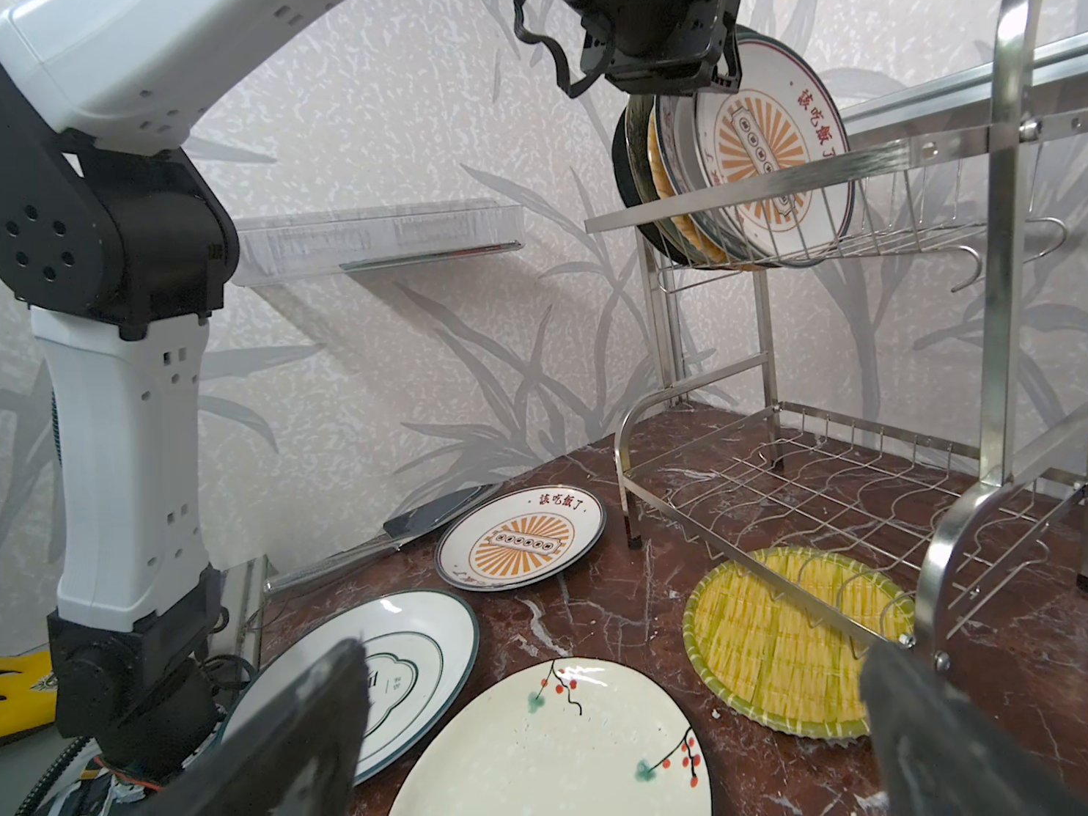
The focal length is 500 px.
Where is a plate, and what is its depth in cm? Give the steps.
Location: (576, 737)
Endpoints: (437, 736), (696, 736)
Apparent size = 696 - 437 = 259 px
Actual size ≈ 18.5 cm
Depth = focal length * actual size / apparent size = 500 * 18.5 / 259 = 35.7 cm
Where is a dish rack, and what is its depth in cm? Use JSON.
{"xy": [943, 527], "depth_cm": 26.8}
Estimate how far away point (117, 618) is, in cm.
32.1
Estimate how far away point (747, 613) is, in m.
0.424
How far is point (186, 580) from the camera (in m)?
0.357
